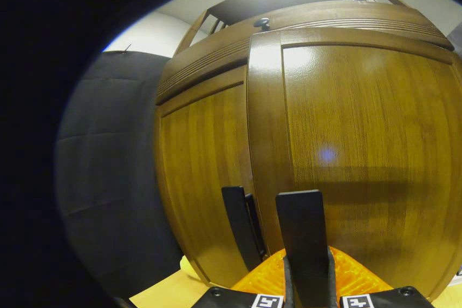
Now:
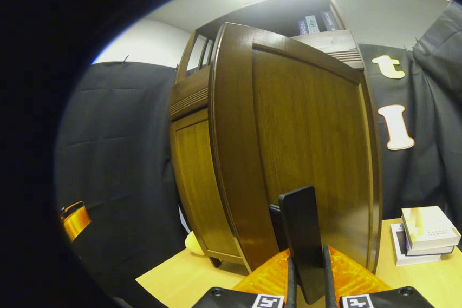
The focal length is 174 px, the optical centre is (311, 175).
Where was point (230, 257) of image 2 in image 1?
hidden
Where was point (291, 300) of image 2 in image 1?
on the gripper
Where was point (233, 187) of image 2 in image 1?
moved
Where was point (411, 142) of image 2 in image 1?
hidden
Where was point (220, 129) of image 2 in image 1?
moved
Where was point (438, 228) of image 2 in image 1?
out of view
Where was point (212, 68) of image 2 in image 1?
moved
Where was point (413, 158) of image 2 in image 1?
hidden
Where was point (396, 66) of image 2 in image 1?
hidden
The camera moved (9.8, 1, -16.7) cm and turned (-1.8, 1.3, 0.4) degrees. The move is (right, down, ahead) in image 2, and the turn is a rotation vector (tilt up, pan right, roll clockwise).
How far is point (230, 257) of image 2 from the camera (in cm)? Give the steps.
In image 1: hidden, so can't triangulate
Depth by eye ≈ 44.8 cm
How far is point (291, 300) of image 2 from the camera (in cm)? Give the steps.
In image 1: it moves with the camera, so can't triangulate
Depth by eye ≈ 6.3 cm
